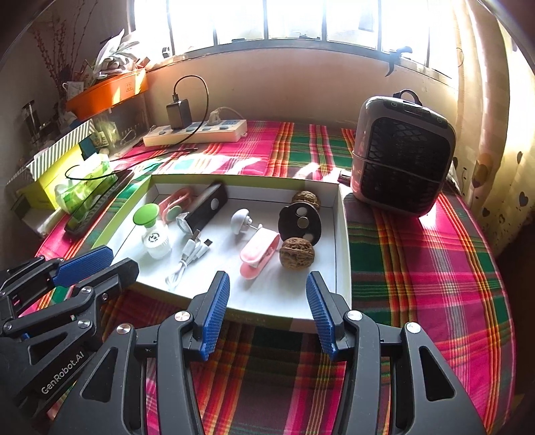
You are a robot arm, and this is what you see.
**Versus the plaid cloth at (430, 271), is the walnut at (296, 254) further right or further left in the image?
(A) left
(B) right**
A

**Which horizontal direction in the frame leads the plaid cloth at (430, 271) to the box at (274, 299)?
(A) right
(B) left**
B

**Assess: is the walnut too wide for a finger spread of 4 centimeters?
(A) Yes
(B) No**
B

